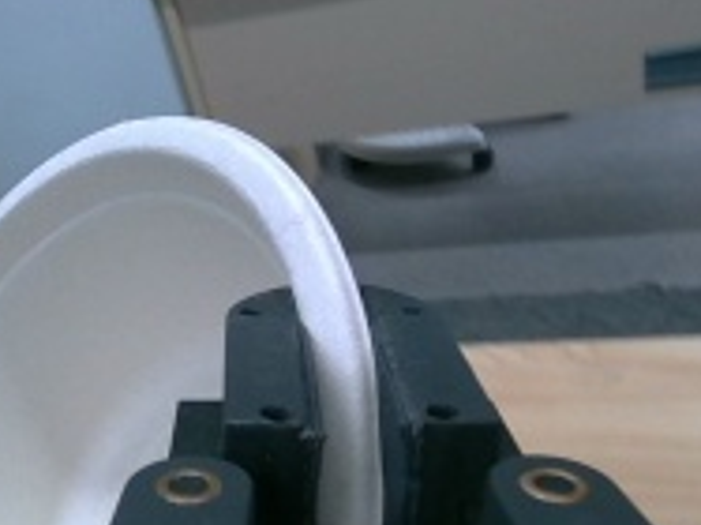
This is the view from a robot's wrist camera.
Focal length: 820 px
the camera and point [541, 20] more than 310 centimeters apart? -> no
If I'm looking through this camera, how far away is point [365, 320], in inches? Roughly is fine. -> I'd estimate 4 inches.
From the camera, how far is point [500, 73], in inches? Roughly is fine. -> It's 56 inches away.
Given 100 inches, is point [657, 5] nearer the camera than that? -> yes
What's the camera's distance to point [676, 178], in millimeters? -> Point [676, 178] sits about 1817 millimeters away.
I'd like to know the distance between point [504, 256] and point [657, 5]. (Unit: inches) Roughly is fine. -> I'd say 22 inches.
